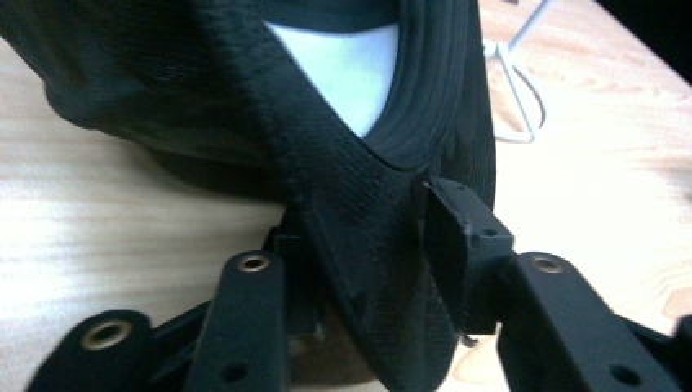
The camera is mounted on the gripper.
The camera is separated from the surface at <681, 281> by 21.8 cm.
Measured point to point, the surface at <253, 193> and the surface at <87, 252> are 6.2 cm apart.
From where the picture was taken, the surface at <563, 298> is about 6.0 cm away.
Between the surface at <462, 204> and the surface at <253, 193>, the nearer to the camera turns out to be the surface at <462, 204>.
From the lens, the surface at <572, 40> is about 41.6 cm away.
Straight-line distance, the surface at <462, 204> to the surface at <572, 40>: 45.0 cm.
The estimated depth of the surface at <87, 252> from the camera is 11.7 cm.
The direct distance between the surface at <41, 283> and the surface at <563, 298> works out to 13.9 cm.
